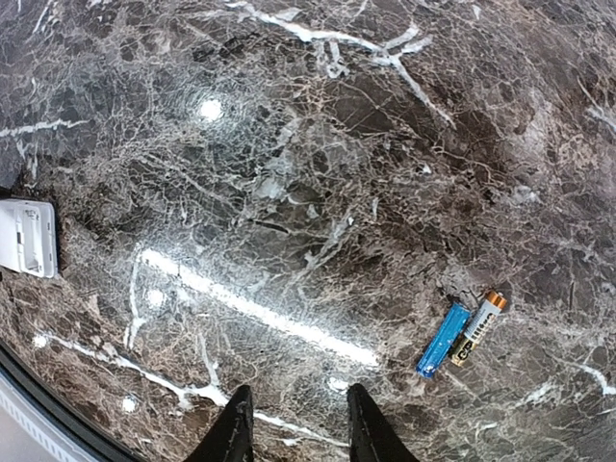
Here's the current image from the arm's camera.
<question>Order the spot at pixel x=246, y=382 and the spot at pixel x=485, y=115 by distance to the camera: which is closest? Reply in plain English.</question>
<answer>The spot at pixel x=485, y=115.</answer>
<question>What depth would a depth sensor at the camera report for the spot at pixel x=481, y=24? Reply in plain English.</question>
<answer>Its depth is about 13.3 cm.</answer>
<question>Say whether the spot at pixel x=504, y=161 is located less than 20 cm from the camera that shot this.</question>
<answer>yes</answer>
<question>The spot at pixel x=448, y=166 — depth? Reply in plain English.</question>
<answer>That's 14.8 cm.</answer>
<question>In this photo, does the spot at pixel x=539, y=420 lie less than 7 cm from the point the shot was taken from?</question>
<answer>no</answer>
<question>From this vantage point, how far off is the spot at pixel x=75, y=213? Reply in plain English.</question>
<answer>Depth: 19.0 cm.</answer>
